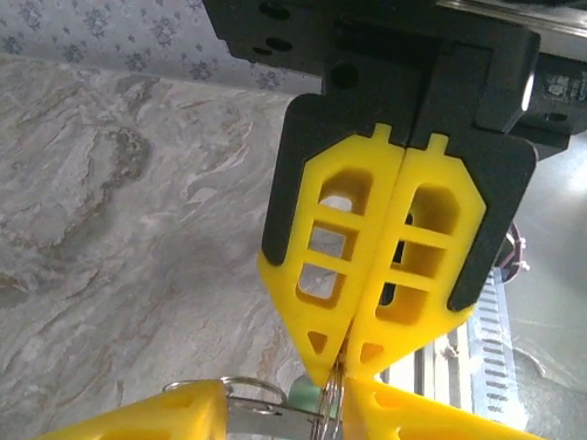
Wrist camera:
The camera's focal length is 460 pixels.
* **point (497, 54) distance from viewpoint:** 92mm
* **point (544, 384) vs point (338, 313) closest:** point (338, 313)
* **front-most of point (151, 176), point (137, 86):** point (151, 176)
